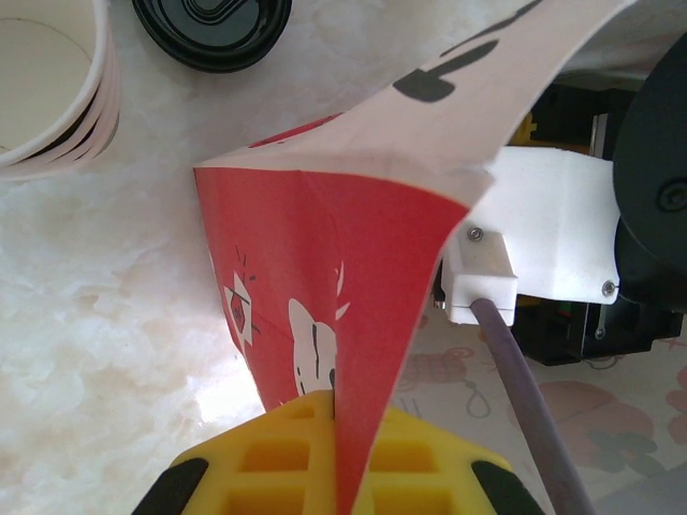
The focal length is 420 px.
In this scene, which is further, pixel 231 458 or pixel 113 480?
pixel 113 480

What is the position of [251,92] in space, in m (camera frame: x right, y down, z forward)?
(-0.057, -0.113, 0.282)

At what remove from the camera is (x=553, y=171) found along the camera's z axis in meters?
0.146

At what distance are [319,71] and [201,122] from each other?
0.297ft

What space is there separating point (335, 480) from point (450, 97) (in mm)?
62

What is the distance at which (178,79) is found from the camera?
0.265 m

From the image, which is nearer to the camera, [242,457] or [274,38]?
[242,457]

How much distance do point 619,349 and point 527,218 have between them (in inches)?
3.38

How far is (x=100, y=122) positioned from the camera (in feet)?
0.475

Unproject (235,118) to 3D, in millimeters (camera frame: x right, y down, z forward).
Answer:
(-67, -95, 281)

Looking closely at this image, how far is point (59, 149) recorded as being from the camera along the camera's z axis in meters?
0.134

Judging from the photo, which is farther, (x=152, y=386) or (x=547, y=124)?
(x=152, y=386)

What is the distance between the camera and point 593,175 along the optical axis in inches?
5.83

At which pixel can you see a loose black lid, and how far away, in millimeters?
[215,27], 254 millimeters

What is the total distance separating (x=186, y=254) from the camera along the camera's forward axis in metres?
0.282

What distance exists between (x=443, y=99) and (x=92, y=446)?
0.313 meters

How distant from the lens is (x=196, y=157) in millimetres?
275

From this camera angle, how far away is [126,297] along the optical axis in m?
0.272
